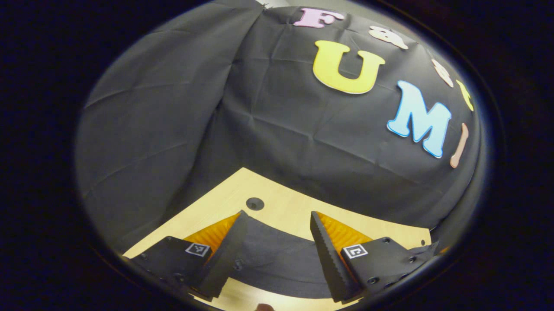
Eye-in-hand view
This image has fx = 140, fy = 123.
Input: How much distance separates the camera from point column 161, row 156 (centimetres)? Reply in plain English.
Output: Seen from the camera, point column 161, row 156 lies at a depth of 57.4 cm.
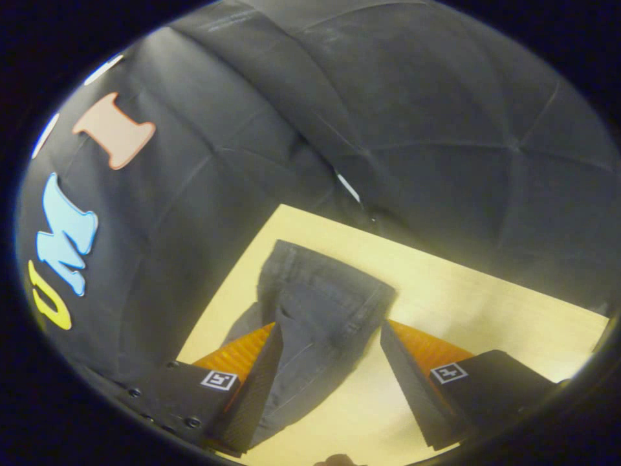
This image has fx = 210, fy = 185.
Input: How much distance separates the camera from point column 185, row 310 (centimetres)? Reply in plain English.
Output: Seen from the camera, point column 185, row 310 lies at a depth of 57.4 cm.
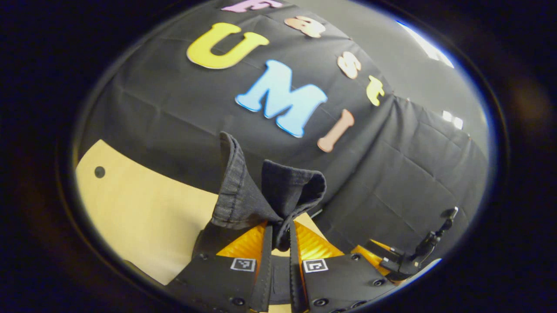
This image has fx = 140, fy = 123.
Input: How much distance separates the camera from point column 208, row 214 (centimetres)? Reply in plain English.
Output: Seen from the camera, point column 208, row 214 lies at a depth of 41.5 cm.
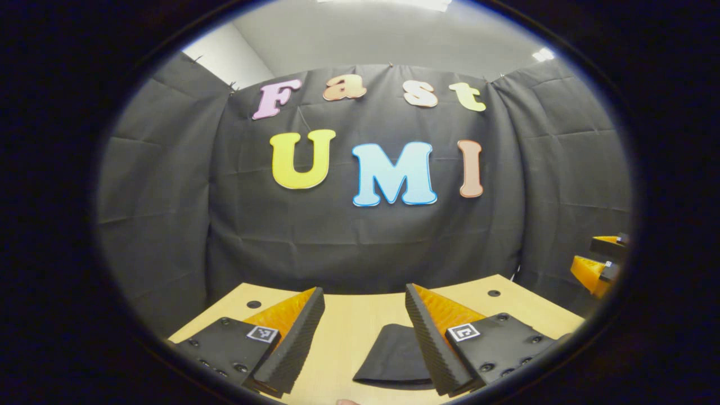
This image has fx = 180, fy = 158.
Input: How much distance separates the camera from point column 445, row 189 (centimetres)? Reply in plain English.
Output: Seen from the camera, point column 445, row 189 lies at a depth of 77.1 cm.
